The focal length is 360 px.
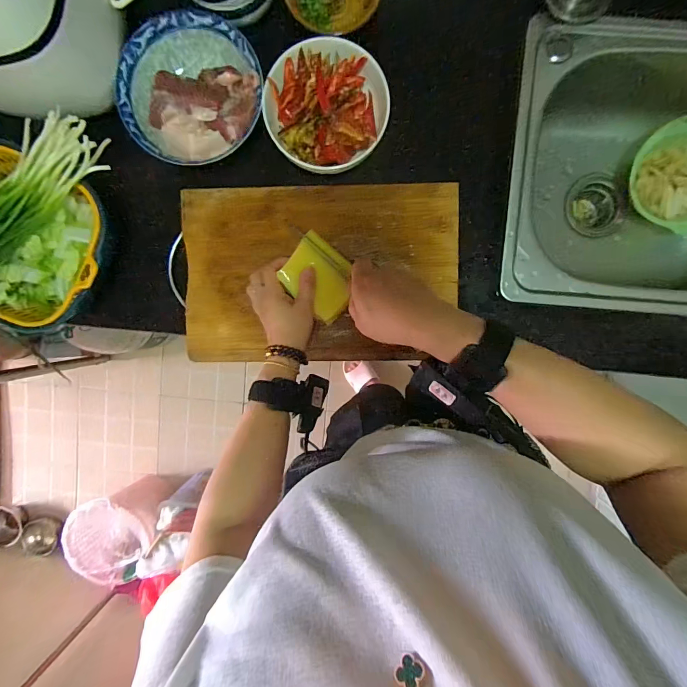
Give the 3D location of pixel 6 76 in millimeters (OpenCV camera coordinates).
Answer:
(-377, -299, 407)

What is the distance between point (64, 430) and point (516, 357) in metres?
1.576

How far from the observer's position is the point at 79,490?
1318mm

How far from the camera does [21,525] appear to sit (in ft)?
4.223

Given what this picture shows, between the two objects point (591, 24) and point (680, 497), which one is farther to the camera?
point (591, 24)

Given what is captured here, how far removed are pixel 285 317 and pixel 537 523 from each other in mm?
327

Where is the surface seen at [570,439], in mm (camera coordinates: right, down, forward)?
(162, 69, 259)

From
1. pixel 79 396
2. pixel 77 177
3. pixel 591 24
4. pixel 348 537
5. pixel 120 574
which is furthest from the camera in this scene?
pixel 79 396

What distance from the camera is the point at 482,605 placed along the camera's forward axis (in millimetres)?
175

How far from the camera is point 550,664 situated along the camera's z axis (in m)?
0.151

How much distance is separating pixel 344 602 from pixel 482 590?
75 millimetres

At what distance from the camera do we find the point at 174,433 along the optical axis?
51.69 inches

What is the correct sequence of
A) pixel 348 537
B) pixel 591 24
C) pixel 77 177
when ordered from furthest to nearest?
pixel 591 24 → pixel 77 177 → pixel 348 537

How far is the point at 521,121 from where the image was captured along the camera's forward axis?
48.8cm

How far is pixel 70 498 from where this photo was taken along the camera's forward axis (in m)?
1.317

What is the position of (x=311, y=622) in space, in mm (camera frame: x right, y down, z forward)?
(-17, 151, 197)

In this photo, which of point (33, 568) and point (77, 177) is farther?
point (33, 568)

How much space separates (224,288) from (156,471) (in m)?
1.096

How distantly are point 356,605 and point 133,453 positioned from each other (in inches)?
54.83

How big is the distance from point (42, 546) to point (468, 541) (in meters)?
1.661

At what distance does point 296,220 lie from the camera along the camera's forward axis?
497 millimetres

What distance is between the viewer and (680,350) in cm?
51.6

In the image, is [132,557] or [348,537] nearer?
[348,537]
